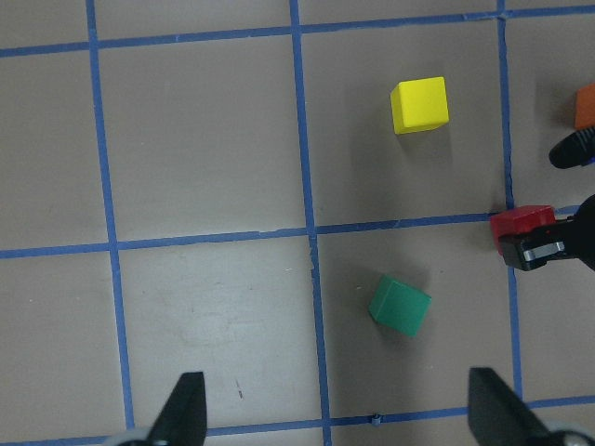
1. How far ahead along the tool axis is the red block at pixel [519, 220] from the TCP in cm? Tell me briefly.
31.5 cm more.
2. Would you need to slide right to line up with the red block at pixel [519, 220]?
Yes
